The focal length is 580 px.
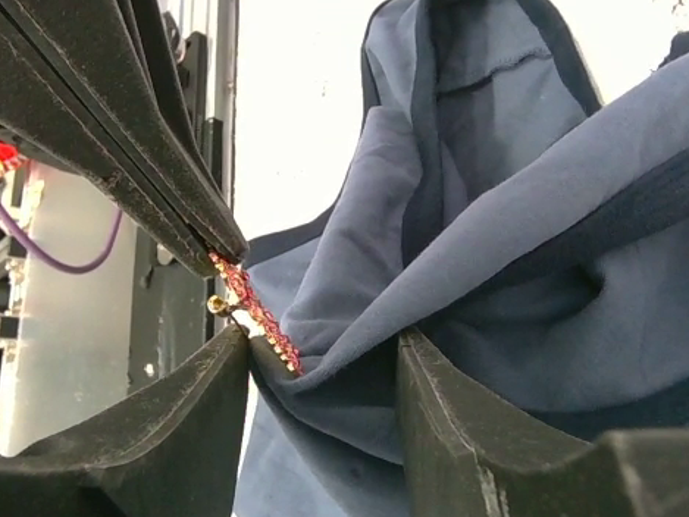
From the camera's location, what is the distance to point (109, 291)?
0.564m

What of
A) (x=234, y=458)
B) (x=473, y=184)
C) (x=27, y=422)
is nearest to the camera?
(x=234, y=458)

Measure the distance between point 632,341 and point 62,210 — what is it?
0.720 metres

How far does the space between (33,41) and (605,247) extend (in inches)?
5.36

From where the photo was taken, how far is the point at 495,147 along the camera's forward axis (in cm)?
25.0

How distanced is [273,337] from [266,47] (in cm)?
33.6

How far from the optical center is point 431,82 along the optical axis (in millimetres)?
259

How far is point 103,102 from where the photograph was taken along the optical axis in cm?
10.1

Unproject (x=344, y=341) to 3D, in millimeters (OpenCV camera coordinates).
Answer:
(0, 19, 132)

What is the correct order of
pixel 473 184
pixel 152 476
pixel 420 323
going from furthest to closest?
pixel 473 184
pixel 420 323
pixel 152 476

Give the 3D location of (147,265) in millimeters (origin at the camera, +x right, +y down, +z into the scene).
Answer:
(-172, 6, 504)

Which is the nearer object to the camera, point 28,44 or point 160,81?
point 28,44

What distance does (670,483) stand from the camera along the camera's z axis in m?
0.032

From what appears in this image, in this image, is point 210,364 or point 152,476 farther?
point 210,364

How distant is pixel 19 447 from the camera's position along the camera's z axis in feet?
2.313

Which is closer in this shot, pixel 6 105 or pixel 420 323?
pixel 6 105

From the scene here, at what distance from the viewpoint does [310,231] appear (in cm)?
31.7

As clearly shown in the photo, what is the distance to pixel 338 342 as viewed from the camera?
13.3 centimetres

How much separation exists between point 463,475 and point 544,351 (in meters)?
0.105

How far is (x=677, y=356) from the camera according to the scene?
15.7 cm

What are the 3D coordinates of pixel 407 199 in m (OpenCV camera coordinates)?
(0.025, -0.024, 0.230)

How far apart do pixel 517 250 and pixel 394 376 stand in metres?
0.043

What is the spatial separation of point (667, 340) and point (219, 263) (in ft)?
0.402
